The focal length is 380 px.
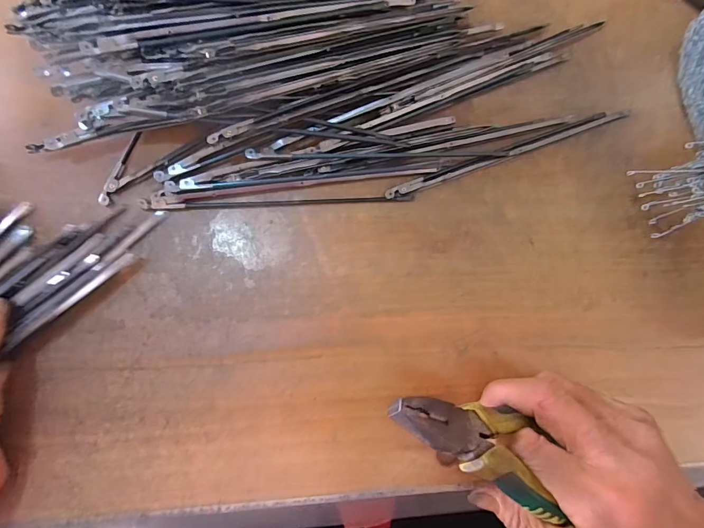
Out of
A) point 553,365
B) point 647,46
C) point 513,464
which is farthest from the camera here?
point 647,46

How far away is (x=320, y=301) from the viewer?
239 mm

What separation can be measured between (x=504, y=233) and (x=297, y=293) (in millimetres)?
144

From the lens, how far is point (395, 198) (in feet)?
0.819

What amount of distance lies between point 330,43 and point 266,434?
240 millimetres

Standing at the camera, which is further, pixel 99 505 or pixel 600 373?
pixel 600 373

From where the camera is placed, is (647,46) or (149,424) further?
(647,46)

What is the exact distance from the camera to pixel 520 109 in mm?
265

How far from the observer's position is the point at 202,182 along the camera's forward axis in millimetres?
231

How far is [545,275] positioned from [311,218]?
162 millimetres

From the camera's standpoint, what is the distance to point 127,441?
0.220 meters

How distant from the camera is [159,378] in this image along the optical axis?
22.5 cm

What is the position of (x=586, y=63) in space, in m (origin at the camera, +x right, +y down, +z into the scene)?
(0.172, -0.147, 0.277)

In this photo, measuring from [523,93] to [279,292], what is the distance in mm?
219

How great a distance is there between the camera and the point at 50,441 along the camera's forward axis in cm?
21.7

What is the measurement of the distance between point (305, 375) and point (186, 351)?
2.88 inches

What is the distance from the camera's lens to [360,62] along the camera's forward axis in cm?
23.7

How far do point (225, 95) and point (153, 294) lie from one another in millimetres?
125

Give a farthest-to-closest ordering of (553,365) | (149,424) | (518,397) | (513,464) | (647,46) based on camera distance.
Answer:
(647,46), (553,365), (149,424), (518,397), (513,464)

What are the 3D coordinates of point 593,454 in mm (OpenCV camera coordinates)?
(115, 91, 180)

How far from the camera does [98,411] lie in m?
0.221

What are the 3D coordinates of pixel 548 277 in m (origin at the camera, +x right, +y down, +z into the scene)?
(0.133, 0.009, 0.256)
